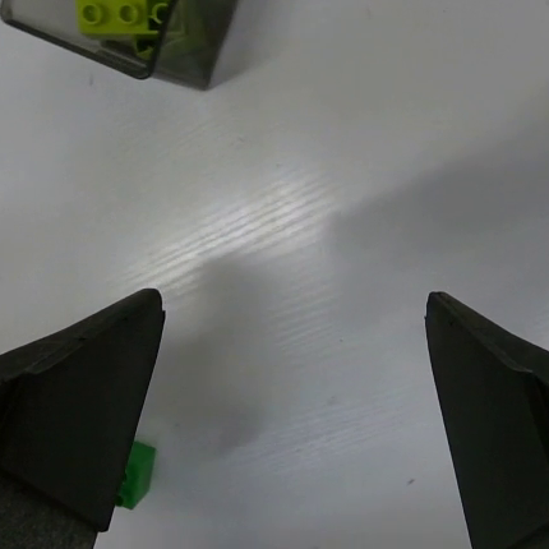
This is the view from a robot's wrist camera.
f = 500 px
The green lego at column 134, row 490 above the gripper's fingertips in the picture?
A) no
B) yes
A)
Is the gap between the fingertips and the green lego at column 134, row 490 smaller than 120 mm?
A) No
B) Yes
A)
